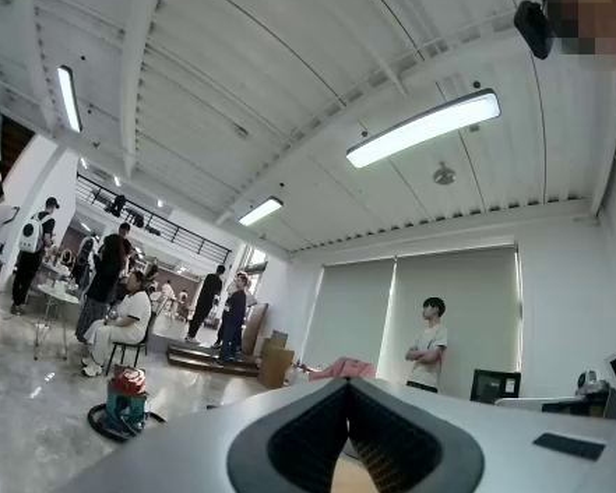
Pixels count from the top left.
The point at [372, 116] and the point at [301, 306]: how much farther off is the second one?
~2.59 m
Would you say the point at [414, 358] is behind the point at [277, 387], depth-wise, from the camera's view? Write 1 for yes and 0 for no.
0
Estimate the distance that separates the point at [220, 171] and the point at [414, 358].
~3.35 m
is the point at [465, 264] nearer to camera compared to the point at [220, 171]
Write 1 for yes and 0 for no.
1
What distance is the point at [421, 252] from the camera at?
~2.80 m
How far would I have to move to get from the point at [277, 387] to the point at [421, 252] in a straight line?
~3.26 m
